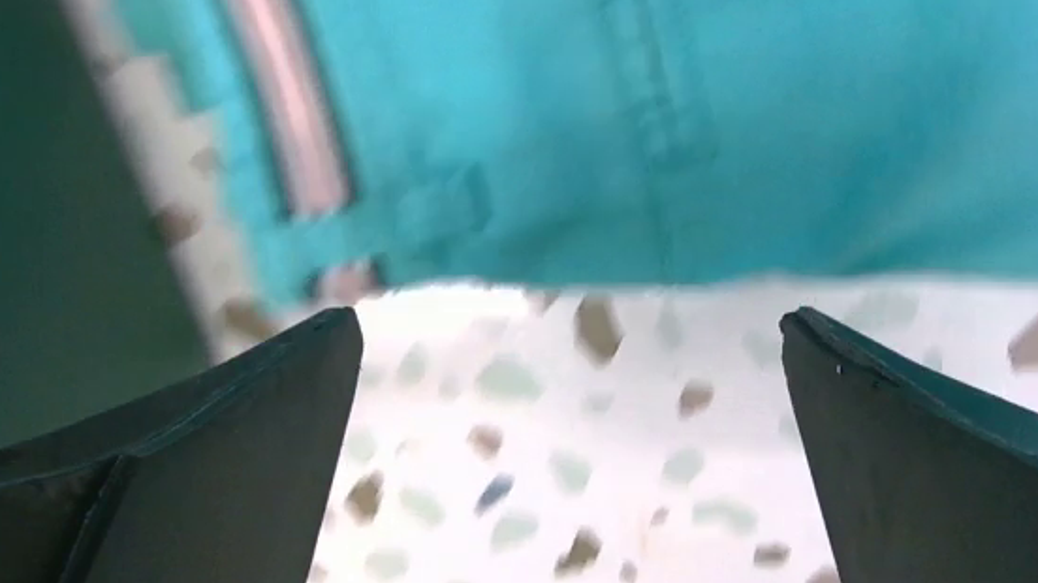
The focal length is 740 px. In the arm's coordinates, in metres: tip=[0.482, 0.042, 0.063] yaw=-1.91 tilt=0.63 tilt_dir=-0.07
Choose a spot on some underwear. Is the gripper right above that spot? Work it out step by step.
Underwear: at (544, 29)
Spot straight below the gripper: (588, 279)
Offset right in the picture ≈ -0.010 m
Offset up in the picture ≈ 0.057 m
Picture right, in the arm's axes = (cos(yaw), sin(yaw)) = (cos(-1.91), sin(-1.91)) = (-0.333, -0.943)
Picture up, in the arm's axes = (-sin(yaw), cos(yaw)) = (0.943, -0.333)
Move = offset right · picture right + offset up · picture up = -0.010 · (-0.333, -0.943) + 0.057 · (0.943, -0.333) = (0.057, -0.010) m
New position = tip + move = (0.482, 0.042) + (0.057, -0.010) = (0.539, 0.032) m
Distance to move = √(0.057² + (-0.010)²) = 0.058 m
Lined up (within 0.02 m)? 0.058 ≥ 0.02, so no
